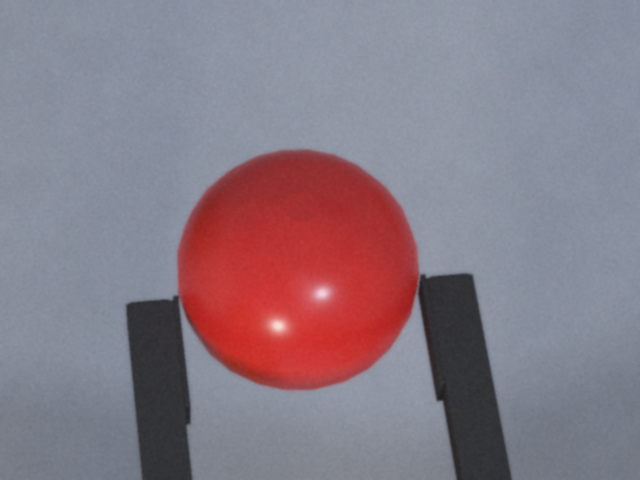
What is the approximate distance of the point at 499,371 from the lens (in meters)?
1.554

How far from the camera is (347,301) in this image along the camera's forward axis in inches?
26.85

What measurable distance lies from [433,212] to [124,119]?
20.7 cm

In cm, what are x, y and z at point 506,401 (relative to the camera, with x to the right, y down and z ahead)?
(11.7, 10.2, 155.0)

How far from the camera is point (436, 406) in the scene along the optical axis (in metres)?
1.550

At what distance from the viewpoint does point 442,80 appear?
158.8cm

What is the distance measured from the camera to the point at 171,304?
0.704 metres

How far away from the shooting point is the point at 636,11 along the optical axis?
62.84 inches

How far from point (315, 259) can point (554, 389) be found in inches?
35.01

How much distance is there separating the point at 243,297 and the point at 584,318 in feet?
2.948

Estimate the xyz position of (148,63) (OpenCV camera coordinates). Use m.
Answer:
(-0.111, -0.114, 1.590)

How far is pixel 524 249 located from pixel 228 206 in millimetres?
891

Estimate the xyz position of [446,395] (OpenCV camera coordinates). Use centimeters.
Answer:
(3.6, 4.4, 69.4)

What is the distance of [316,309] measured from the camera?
68.0cm

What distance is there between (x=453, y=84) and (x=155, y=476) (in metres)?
0.938

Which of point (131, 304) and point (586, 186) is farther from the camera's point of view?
point (586, 186)

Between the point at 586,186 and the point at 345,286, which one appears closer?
the point at 345,286

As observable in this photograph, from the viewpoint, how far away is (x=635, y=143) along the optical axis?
158.0cm

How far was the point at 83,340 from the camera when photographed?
1.558m

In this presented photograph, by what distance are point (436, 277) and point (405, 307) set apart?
0.018m
